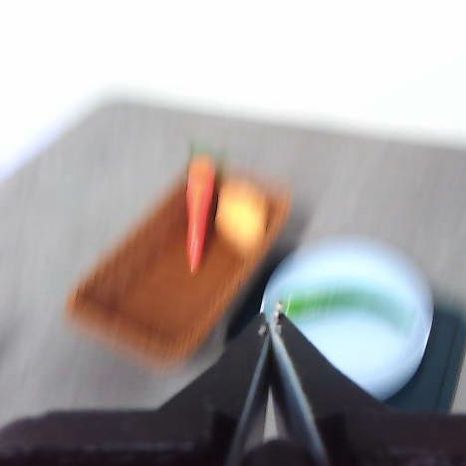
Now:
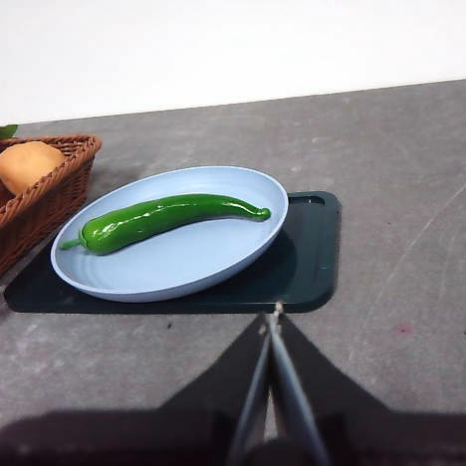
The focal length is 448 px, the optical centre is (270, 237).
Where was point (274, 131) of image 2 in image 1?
[433, 191]
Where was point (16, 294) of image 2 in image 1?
[232, 333]
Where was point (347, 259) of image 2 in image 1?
[465, 385]
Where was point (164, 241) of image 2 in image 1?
[331, 316]
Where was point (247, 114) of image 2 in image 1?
[412, 152]
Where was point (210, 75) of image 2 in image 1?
[387, 104]
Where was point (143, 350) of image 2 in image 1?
hidden
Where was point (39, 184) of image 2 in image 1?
[252, 254]
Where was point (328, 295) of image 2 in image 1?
hidden
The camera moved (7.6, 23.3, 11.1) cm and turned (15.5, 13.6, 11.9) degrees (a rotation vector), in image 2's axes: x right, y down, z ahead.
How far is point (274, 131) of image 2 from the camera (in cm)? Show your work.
In image 1: (433, 191)
Lens distortion: small
With the camera's turn undone = (433, 191) rotated by (-15.5, -13.6, -11.9) degrees = (321, 292)
Parallax in y = 292 - 131 = 161 px
Pixels from centre = 292 - 237 = 55 px
Depth = (focal length · move down - pixels from centre · move ahead) / parallax = (448 · 23.3 - 55 · 11.1) / 161 = (10438.4 - 610.5) / 161 = 9827.9 / 161 = 61.0 cm
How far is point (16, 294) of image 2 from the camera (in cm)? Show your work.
In image 1: (232, 333)
Lens distortion: small
With the camera's turn undone = (232, 333) rotated by (-15.5, -13.6, -11.9) degrees = (149, 498)
Parallax in y = 498 - 294 = 204 px
Pixels from centre = 498 - 237 = 261 px
Depth = (focal length · move down - pixels from centre · move ahead) / parallax = (448 · 23.3 - 261 · 11.1) / 204 = (10438.4 - 2897.1) / 204 = 7541.3 / 204 = 37.0 cm
